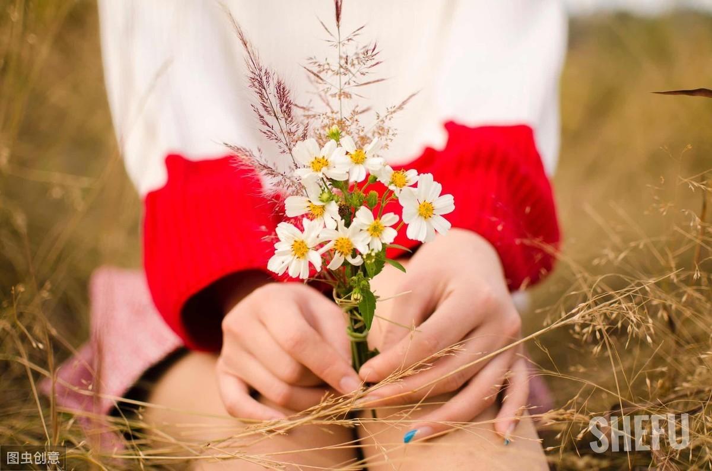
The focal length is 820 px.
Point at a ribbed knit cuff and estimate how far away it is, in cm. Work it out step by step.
Position in the image: (203, 239)
Edges: (180, 336), (223, 158)
Size in the image = sqrt((223 - 180)^2 + (336 - 158)^2) = 183 px
Physical size ≈ 16.0 cm
Distance = focal length * physical size / size in the image = 820 * 16.0 / 183 = 71.7 cm
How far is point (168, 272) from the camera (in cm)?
71.2
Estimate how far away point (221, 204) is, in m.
0.718
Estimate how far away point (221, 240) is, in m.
0.703
